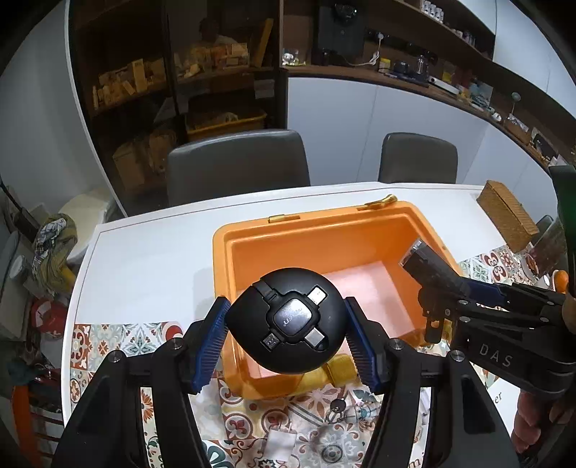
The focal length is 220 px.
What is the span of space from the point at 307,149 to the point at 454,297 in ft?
2.88

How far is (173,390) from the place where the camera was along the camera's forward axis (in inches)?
2.13

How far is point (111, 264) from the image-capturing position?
15.37 inches

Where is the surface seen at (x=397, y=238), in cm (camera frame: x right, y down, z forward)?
(18.6, -1.1, 33.4)

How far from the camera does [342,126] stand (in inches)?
32.48

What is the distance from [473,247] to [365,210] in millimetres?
432

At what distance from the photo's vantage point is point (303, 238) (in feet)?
0.95

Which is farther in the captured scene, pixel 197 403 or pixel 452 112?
pixel 452 112

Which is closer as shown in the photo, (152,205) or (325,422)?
(325,422)

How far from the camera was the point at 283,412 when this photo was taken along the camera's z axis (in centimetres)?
24.6

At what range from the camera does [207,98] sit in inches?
37.04

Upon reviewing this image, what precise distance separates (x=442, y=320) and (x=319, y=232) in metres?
0.19

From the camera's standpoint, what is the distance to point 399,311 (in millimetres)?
331

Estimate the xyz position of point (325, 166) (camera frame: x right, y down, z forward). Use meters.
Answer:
(0.187, -0.363, 0.965)

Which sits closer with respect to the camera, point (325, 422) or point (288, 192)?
point (325, 422)

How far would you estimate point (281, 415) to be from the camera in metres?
0.24

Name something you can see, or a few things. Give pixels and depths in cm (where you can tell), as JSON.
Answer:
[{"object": "open orange bin", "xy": [425, 226], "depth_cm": 27.2}, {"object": "white plug", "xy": [279, 441]}, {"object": "round black cable adapter hub", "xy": [288, 320]}]

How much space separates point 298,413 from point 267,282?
0.26 meters
